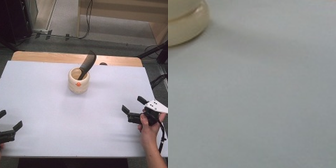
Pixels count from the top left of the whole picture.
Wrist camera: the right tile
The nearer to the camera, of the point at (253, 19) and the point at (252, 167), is the point at (252, 167).
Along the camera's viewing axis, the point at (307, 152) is 19.7cm out.
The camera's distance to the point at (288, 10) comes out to 36.3cm.
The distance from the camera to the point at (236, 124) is 22.0cm.
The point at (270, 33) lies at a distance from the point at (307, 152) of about 16.6cm.
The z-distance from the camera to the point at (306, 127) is 21.3cm.
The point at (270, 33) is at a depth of 32.2cm.
